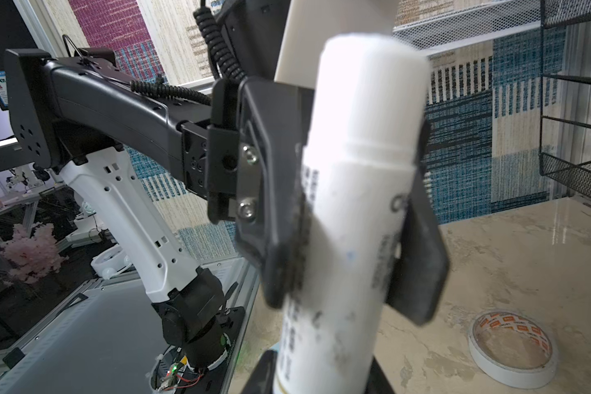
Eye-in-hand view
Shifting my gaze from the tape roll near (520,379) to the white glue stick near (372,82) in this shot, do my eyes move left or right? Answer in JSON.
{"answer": "left"}

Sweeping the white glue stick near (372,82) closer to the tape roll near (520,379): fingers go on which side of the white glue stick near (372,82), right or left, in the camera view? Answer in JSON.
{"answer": "left"}

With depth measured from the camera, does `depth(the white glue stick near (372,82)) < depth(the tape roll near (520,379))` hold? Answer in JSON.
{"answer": "yes"}

